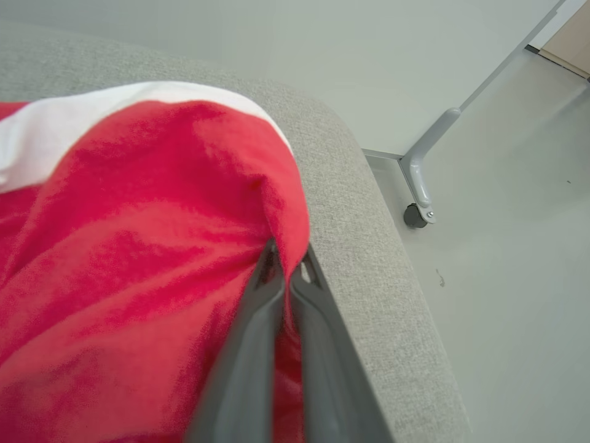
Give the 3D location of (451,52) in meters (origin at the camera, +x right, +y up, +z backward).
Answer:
(0.293, 0.316, -0.579)

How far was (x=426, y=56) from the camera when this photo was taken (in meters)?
0.578

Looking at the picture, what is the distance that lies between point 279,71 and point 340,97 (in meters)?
0.144

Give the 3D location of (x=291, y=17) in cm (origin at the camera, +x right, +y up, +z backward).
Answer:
(-0.5, 31.5, -46.6)

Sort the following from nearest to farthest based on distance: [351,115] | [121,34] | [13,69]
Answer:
[13,69], [121,34], [351,115]

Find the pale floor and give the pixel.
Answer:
(527, 307)

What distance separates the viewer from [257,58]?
0.507 m

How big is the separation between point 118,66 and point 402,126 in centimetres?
65.1

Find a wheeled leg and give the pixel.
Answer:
(418, 202)

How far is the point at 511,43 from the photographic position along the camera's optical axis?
24.03 inches

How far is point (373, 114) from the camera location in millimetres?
668

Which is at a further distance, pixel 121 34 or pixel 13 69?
pixel 121 34

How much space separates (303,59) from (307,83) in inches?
1.86

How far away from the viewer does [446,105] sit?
0.684m

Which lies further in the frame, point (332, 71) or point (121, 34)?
point (332, 71)

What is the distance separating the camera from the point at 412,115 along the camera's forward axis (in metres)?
0.695

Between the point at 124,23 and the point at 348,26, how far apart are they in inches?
13.57

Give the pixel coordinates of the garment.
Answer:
[98, 245]

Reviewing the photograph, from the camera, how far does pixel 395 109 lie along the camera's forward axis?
2.212 ft

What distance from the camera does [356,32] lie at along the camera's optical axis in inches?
20.24
